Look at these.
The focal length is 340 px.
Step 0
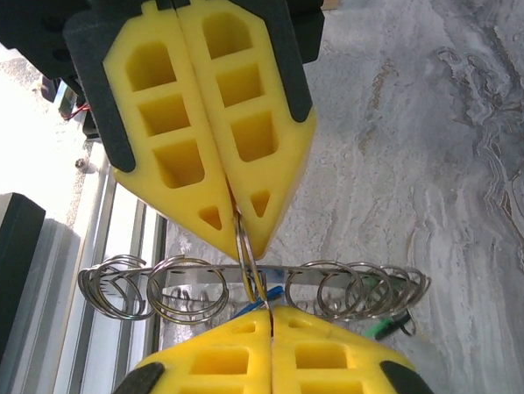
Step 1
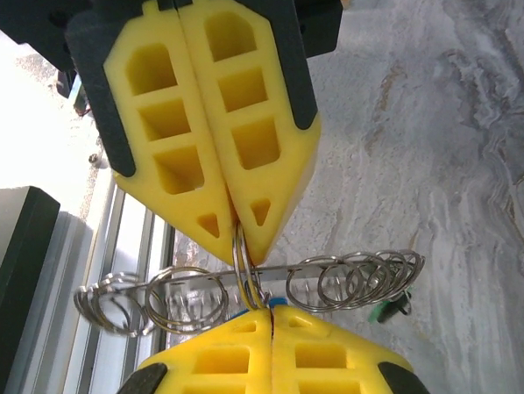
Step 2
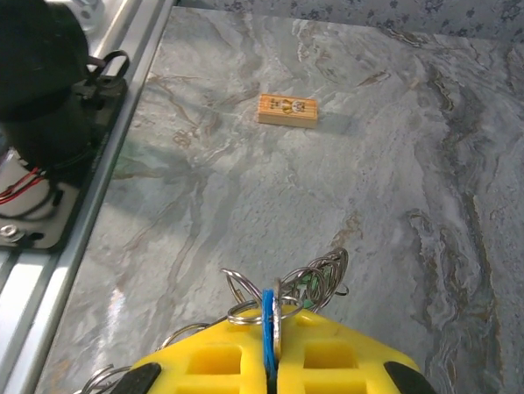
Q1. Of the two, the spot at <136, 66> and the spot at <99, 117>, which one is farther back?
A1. the spot at <136, 66>

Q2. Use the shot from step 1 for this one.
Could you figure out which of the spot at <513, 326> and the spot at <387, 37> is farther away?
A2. the spot at <387, 37>

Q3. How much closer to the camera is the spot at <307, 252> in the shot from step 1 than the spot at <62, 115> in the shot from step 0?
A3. 7.1 centimeters

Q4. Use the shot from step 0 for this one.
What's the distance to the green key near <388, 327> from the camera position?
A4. 21.7 centimeters

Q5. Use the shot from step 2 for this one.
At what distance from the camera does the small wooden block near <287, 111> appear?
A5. 34.5 centimeters

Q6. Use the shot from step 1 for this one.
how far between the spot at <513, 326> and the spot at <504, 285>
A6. 2.6 centimeters

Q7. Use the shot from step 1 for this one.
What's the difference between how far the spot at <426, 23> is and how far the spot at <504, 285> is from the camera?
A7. 14.0 centimeters

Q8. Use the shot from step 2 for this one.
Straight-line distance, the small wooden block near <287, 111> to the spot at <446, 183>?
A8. 17.1 centimeters

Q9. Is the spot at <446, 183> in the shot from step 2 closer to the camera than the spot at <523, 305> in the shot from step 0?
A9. no

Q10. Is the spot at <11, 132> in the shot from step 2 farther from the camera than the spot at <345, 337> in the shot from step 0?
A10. yes

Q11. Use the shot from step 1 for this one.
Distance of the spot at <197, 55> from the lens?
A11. 7.8 centimeters

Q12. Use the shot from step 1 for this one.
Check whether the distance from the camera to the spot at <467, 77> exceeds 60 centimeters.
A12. no

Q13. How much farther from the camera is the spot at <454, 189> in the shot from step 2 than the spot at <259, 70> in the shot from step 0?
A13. 24.1 centimeters

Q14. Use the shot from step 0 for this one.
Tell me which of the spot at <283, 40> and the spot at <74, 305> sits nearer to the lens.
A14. the spot at <283, 40>

